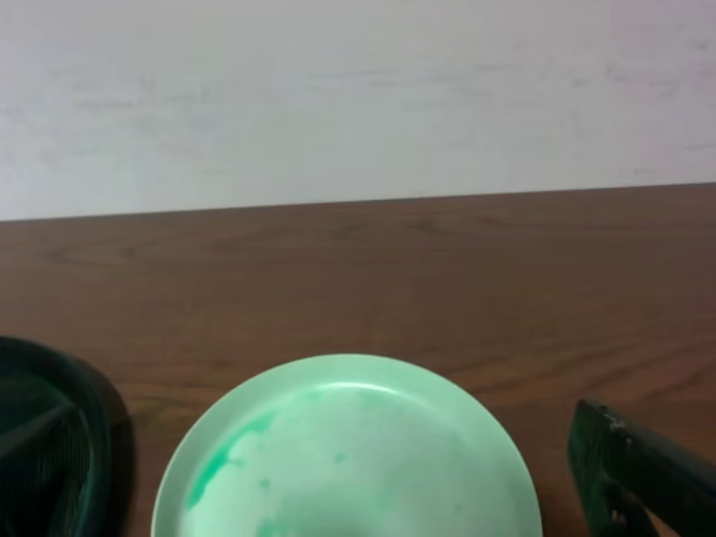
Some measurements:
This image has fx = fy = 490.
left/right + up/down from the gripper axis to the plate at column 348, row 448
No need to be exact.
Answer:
right 16 mm; down 142 mm
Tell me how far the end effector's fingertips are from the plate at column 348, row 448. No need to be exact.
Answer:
200 mm
